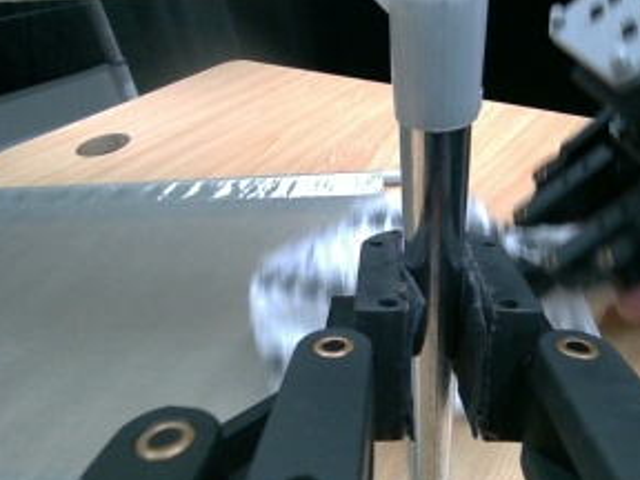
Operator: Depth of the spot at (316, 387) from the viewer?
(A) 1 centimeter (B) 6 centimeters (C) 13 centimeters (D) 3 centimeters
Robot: B
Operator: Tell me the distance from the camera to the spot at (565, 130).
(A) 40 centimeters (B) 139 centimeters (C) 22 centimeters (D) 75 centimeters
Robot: A
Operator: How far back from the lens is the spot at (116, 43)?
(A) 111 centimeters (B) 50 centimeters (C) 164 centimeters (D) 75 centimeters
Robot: C
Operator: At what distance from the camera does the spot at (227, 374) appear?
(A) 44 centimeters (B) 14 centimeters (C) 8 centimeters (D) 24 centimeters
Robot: D
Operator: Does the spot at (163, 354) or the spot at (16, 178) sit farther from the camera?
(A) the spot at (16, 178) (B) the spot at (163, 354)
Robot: A
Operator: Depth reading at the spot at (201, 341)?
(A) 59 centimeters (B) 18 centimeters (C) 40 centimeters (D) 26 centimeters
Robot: D
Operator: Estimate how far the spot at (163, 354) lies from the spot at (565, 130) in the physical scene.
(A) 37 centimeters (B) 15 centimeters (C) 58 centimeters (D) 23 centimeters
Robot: A
